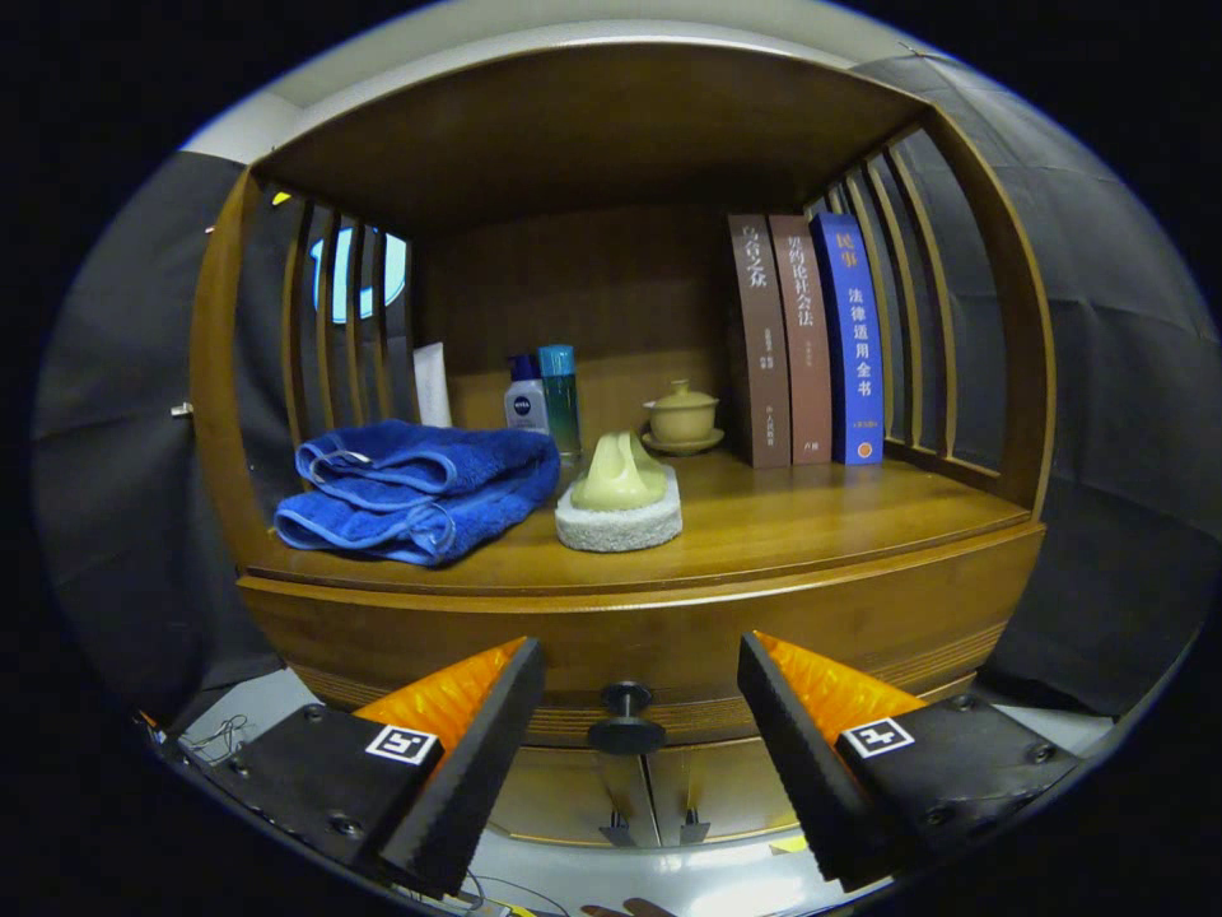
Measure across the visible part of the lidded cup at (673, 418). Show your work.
True size ≈ 6.9 cm
Opposite edges: (648, 418), (716, 418)
Size in the image = 716 - 648 = 68 px
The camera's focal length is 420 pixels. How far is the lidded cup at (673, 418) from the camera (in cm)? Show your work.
Distance = focal length × true size / size in the image = 420 × 6.9 / 68 = 42.6 cm
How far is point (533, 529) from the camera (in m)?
0.26
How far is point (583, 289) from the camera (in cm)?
46.7
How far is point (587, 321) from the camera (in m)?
0.48
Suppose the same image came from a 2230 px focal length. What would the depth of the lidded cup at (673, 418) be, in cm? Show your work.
Distance = focal length × true size / size in the image = 2230 × 6.9 / 68 = 226.3 cm
